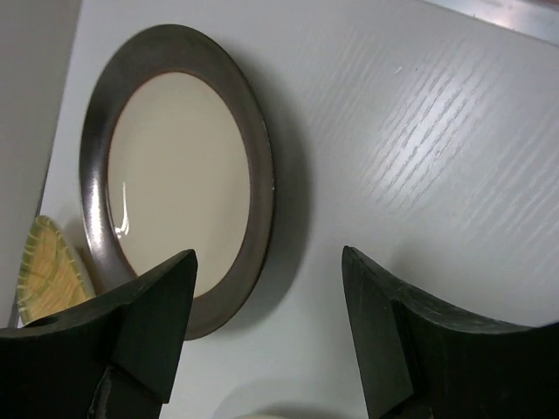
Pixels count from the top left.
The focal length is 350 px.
What lateral offset separates the dark-rimmed round plate near (166, 48) from the gripper's fingertips? Answer: Left by 3.2 inches
Compute the distance along the gripper's forward axis from the finger tips to the woven yellow plate near (53, 279). Answer: 4.4 inches
For alignment with the woven yellow plate near (53, 279), what lateral step should the arm take? Answer: Left by 10.0 inches
Going 10 inches along the direction the fingers point: short of the dark-rimmed round plate near (166, 48) still? Write 1 for yes and 0 for no. Answer: 0
